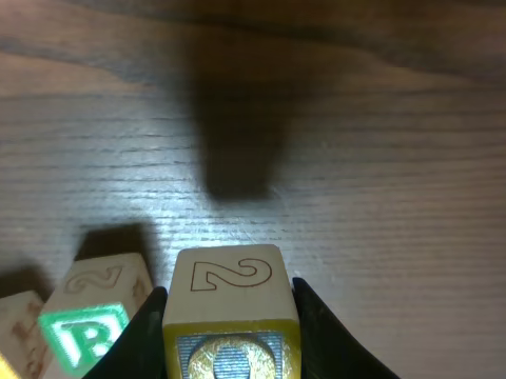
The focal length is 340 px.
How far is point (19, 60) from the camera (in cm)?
11.0
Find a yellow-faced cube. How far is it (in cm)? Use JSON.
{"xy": [231, 332], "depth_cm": 7.1}
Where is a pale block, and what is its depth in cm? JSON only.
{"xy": [93, 304], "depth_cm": 11.4}
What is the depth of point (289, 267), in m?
0.141
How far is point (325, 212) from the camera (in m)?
0.130
